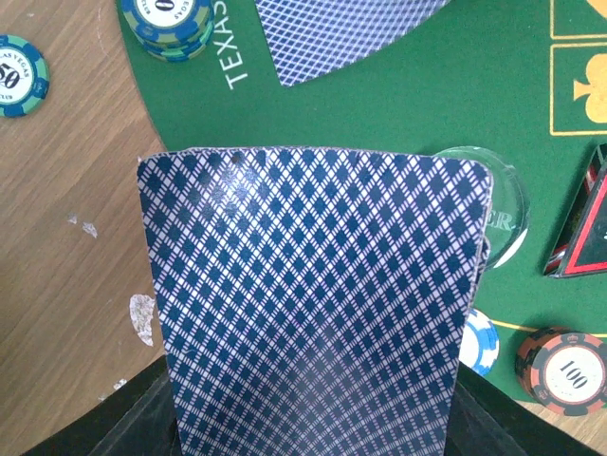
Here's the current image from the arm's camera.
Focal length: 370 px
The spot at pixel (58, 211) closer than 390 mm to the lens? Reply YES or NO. YES
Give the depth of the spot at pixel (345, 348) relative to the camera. From the viewpoint of this photo, the spot at pixel (345, 348) is 66 mm away.
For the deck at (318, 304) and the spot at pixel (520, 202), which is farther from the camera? Seen from the camera, of the deck at (318, 304) and the spot at pixel (520, 202) the further one is the spot at pixel (520, 202).
